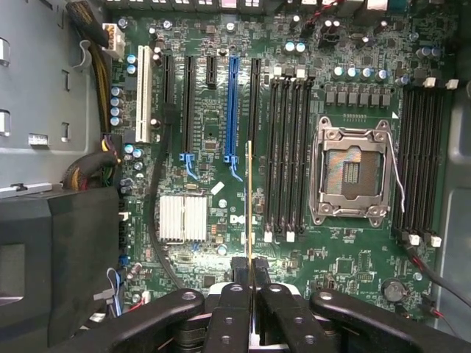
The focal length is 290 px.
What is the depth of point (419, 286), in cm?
28.6
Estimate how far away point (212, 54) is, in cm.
27.1
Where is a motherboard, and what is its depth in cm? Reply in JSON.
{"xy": [352, 272], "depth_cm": 28.5}
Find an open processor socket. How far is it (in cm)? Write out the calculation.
Position in the image: (351, 173)
Opposite edges: (349, 216), (354, 129)
Span in pixels = sqrt((354 - 349)^2 + (216 - 129)^2) = 87 px
Actual span ≈ 8.3 cm
Depth = focal length * actual span / span in pixels = 290 * 8.3 / 87 = 27.7 cm
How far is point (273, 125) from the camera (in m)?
0.273
